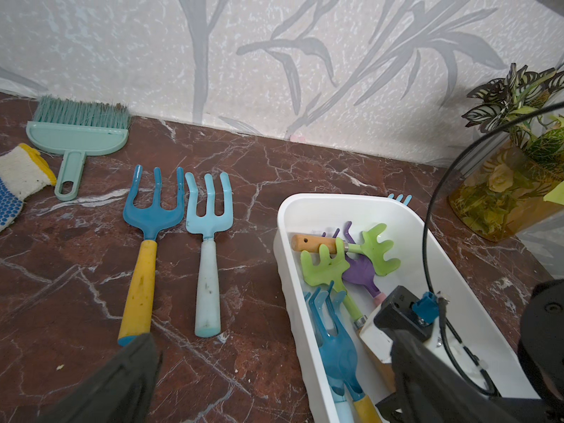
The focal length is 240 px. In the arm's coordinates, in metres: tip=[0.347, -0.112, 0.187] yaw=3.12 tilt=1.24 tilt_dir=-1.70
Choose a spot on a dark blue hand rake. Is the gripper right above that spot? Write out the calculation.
Dark blue hand rake: at (337, 351)
Spot straight below the gripper: (214, 402)
Error right in the image ≈ 0.120 m
Error up in the image ≈ 0.042 m
Image right, in the arm's axes = (cos(yaw), sin(yaw)) = (cos(3.12), sin(3.12)) = (-1.000, 0.022)
Image up, in the arm's axes = (-sin(yaw), cos(yaw)) = (-0.022, -1.000)
Move = error right * image right + error up * image up = 0.120 * (-1.000, 0.022) + 0.042 * (-0.022, -1.000) = (-0.121, -0.039) m
Target = tip + move = (0.347, -0.112) + (-0.121, -0.039) = (0.226, -0.151) m
Distance to move = sqrt((-0.121)^2 + (-0.039)^2) = 0.127 m
Lined up (within 0.02 m)? 0.127 >= 0.02, so no
